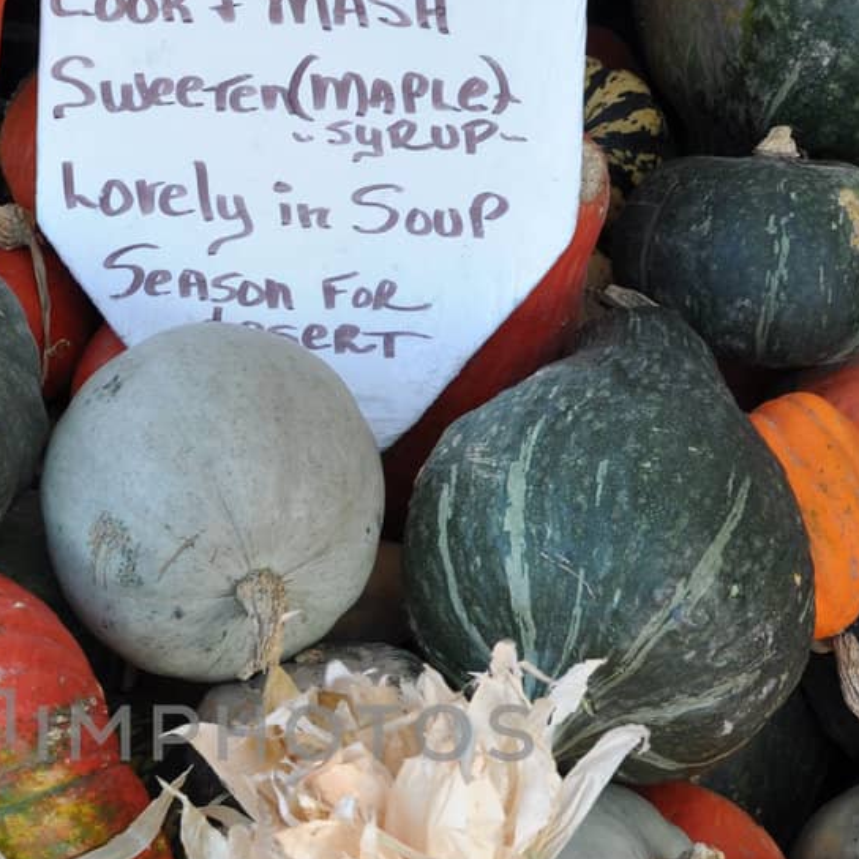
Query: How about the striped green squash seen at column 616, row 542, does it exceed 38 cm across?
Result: no
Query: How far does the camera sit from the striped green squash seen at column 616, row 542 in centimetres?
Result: 82.3 cm
